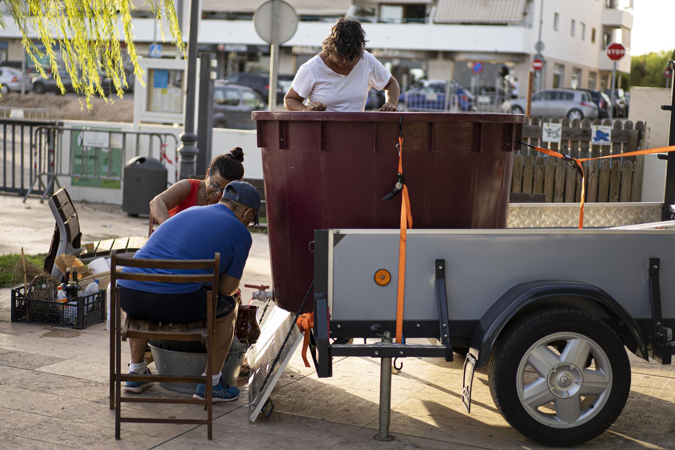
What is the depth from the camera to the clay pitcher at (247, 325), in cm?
475.0
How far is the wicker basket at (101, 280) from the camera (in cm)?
607.0
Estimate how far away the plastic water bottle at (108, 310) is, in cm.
530.9
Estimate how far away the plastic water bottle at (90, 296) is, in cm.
590.2
